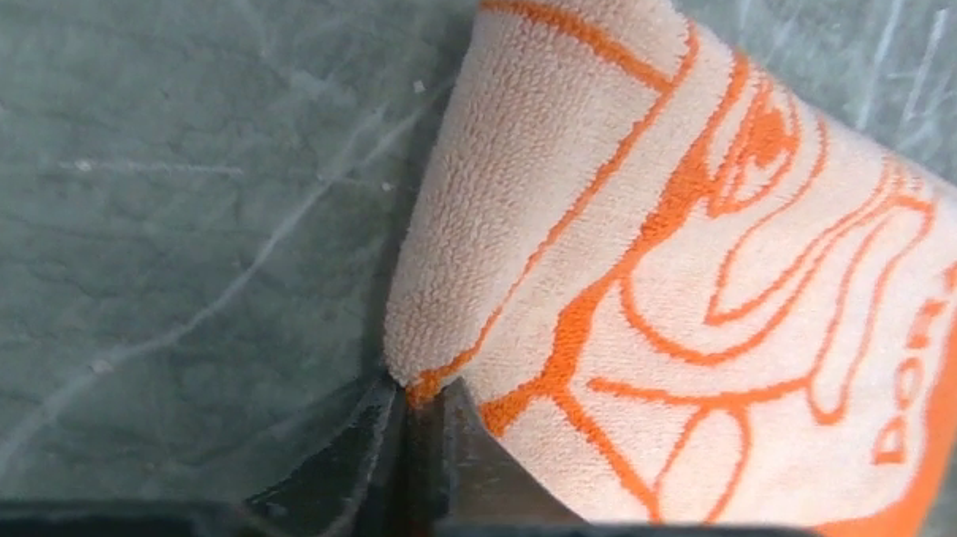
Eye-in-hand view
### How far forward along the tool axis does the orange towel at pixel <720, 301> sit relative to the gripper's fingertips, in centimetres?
4.2 centimetres

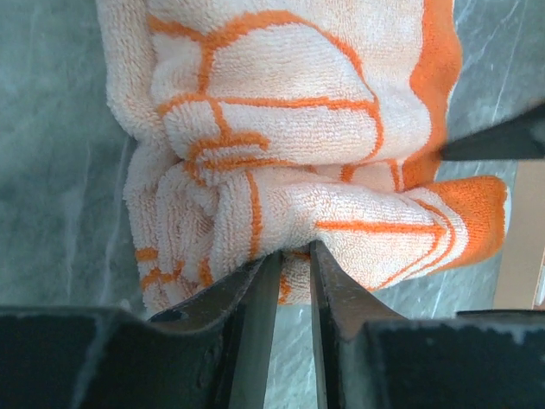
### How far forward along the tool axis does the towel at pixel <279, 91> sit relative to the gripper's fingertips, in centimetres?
3.1 centimetres

